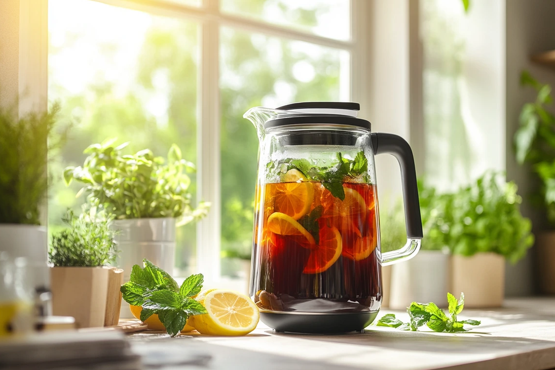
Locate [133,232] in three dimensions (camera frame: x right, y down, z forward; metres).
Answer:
(-0.28, 0.09, 1.23)

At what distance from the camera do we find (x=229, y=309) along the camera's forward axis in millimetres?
1021

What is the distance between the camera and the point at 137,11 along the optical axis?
5.19ft

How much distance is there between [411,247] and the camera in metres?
1.08

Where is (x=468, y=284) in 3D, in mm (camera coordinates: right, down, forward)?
(537, 280, 1756)

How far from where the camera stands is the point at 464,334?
1.03 m

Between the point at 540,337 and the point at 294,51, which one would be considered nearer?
the point at 540,337

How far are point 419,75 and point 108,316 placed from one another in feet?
4.52

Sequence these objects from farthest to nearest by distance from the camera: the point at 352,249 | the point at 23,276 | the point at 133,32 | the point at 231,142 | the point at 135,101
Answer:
the point at 135,101 > the point at 231,142 > the point at 133,32 > the point at 352,249 > the point at 23,276

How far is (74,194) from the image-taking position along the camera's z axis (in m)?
1.55

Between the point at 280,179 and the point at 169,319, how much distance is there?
28cm

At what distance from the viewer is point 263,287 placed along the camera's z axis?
995 mm

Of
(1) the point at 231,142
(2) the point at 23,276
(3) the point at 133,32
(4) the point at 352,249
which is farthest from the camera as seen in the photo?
(1) the point at 231,142

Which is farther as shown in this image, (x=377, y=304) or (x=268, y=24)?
(x=268, y=24)

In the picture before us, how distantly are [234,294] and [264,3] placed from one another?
1.21 metres

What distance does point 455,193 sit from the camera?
198cm

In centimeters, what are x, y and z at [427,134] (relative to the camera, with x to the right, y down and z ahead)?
(51, -17, 212)

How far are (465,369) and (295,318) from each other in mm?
303

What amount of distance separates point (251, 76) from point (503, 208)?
1227mm

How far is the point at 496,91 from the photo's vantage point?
2.17 m

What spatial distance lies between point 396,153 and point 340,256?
22cm

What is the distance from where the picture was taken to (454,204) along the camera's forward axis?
1.83 meters

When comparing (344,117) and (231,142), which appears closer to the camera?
(344,117)
